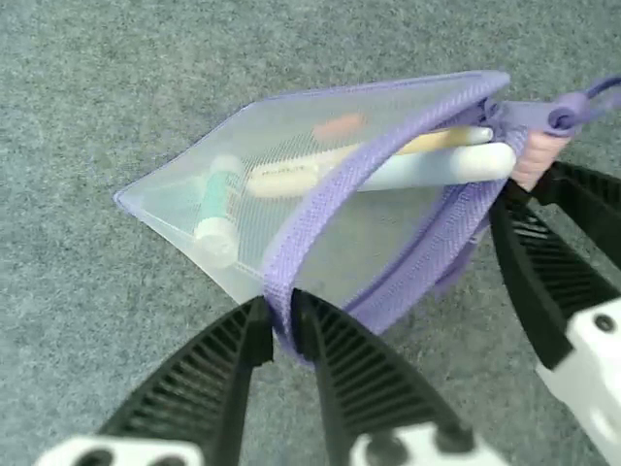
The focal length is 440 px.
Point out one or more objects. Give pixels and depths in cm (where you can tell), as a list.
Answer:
- pouch (291,194)
- white marker (436,165): 14.5 cm
- green-capped tube (215,209)

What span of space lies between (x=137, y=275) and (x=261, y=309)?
201 mm

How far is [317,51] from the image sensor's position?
332mm

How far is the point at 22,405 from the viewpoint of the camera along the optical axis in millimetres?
272

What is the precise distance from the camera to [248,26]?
32.7 centimetres

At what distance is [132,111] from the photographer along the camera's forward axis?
1.006 feet

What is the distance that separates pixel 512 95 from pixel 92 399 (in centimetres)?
37.6

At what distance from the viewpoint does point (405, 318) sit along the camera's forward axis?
0.32 metres

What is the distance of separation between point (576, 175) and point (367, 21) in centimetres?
23.7

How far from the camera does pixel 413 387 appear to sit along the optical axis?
0.09m

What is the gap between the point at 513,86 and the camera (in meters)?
0.35

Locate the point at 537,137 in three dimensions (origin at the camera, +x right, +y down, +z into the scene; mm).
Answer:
(75, -32, 145)

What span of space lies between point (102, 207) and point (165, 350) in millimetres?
105

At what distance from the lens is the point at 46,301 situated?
0.927 ft

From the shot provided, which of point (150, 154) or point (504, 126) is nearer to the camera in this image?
point (504, 126)

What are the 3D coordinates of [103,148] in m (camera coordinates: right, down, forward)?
(-0.140, -0.058, 0.300)

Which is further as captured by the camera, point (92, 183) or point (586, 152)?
point (586, 152)

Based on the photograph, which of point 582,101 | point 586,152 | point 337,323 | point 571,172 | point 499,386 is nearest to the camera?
point 337,323
